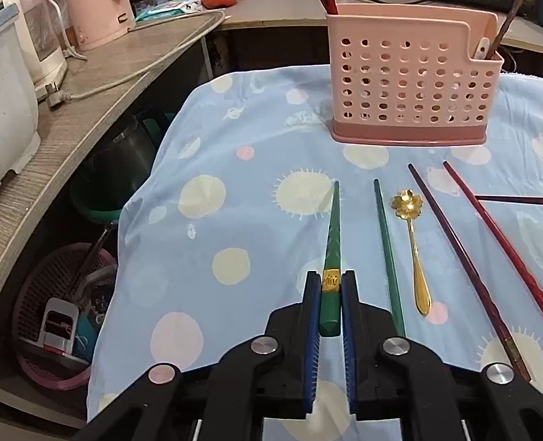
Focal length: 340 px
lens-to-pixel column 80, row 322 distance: 536 mm
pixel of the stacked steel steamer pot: can't see any stacked steel steamer pot
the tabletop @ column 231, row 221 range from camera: 309 mm
